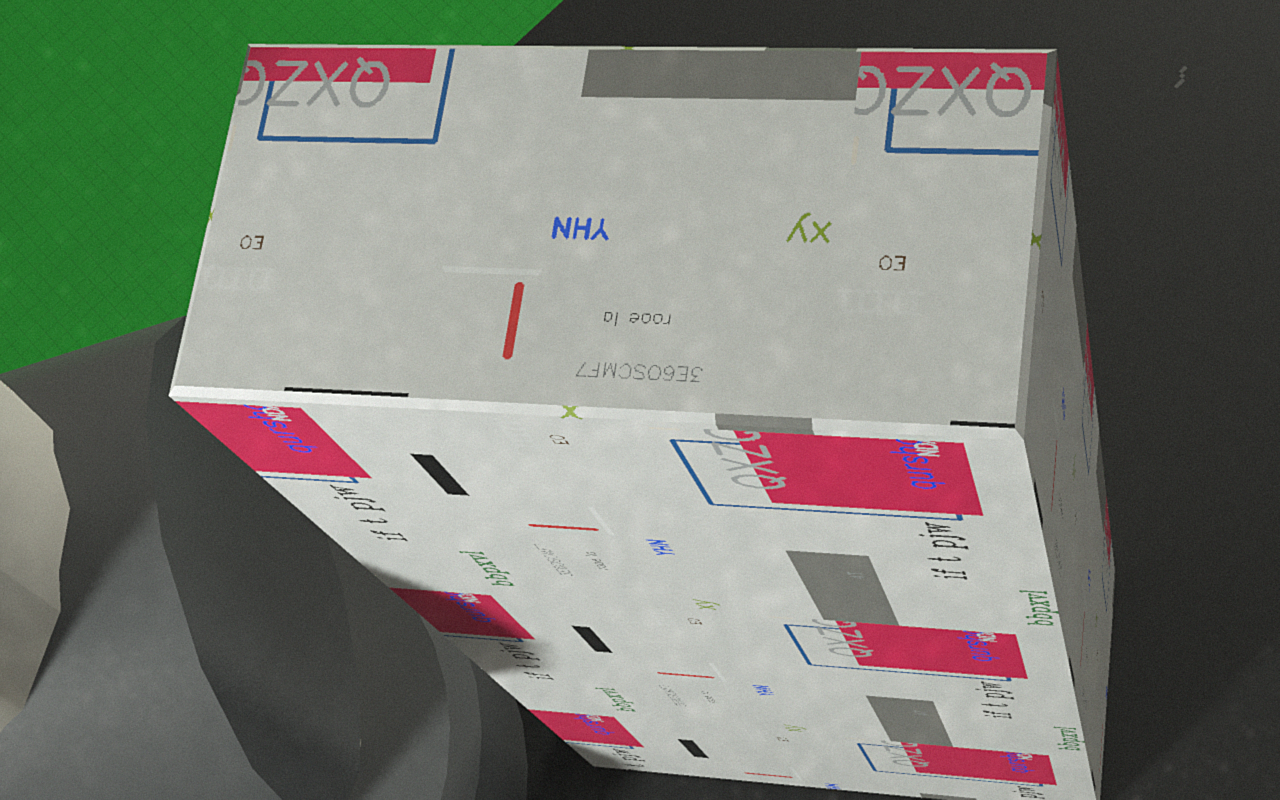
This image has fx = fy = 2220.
The surface at (551, 718) is how far from the camera?
0.346 m.
Guess how far the box near (689, 391) is from the lens.
0.208 m.
Out of the surface at (157, 194) and the surface at (517, 521), which is closer in?
The surface at (517, 521).
Find the depth of the surface at (307, 352).
0.219 m.
Is distance camera to the surface at (1003, 678) smaller than 0.7 m? Write 1 for yes and 0 for no.
1
Where along the depth axis is the surface at (160, 711), counting from the camera?
0.263 m.
